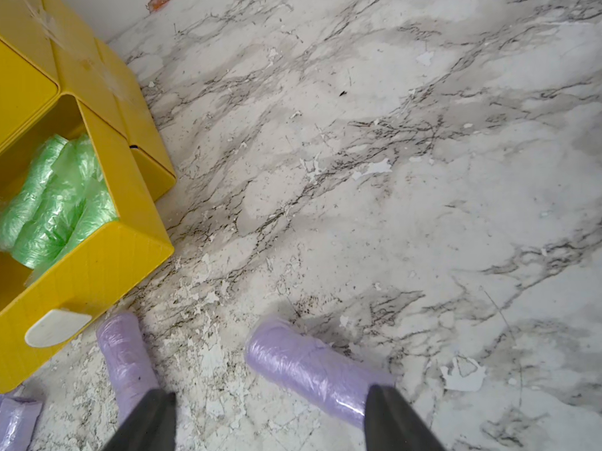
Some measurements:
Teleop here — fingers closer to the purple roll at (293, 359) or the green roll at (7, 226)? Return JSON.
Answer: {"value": "purple roll"}
